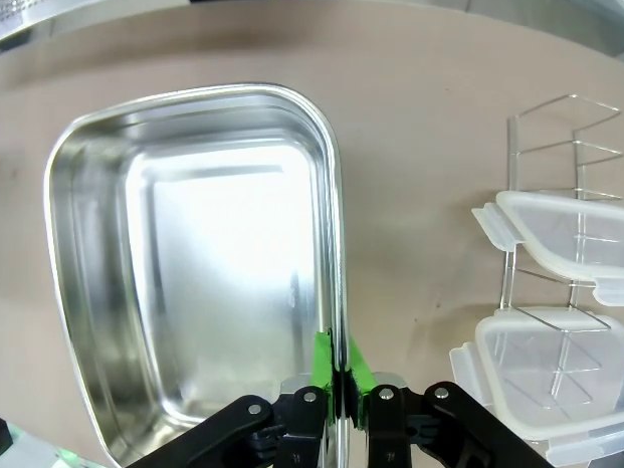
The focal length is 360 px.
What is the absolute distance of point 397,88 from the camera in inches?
12.61

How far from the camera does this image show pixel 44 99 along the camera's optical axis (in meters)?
0.350

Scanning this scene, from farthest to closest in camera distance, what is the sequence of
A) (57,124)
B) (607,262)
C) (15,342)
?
(15,342)
(57,124)
(607,262)

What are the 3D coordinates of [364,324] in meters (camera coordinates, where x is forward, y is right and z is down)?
(0.338, 0.050, 0.087)

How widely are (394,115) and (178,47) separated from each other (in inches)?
9.29

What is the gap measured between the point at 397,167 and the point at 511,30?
20.8cm

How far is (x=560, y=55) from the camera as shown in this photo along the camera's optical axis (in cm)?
30.0

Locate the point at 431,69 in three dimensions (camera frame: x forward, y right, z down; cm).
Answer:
(31.6, 11.6, -16.0)

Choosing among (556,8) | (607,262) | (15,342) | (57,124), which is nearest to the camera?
(607,262)

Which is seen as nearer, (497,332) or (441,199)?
(497,332)

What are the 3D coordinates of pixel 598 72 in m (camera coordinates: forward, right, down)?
(0.296, 0.330, -0.190)

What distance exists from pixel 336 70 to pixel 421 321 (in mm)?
255

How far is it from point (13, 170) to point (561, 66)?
2.219ft

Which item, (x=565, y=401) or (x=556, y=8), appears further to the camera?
(x=556, y=8)

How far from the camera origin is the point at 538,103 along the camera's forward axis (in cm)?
30.7

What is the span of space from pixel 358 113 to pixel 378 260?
0.138 meters

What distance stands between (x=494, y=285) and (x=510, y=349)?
0.075 metres

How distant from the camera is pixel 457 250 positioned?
0.326m

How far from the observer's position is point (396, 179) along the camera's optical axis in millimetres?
326

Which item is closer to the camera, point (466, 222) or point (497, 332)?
point (497, 332)

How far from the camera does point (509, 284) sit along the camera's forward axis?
323 millimetres

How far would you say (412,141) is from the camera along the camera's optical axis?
0.323 m

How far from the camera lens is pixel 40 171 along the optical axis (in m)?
0.357
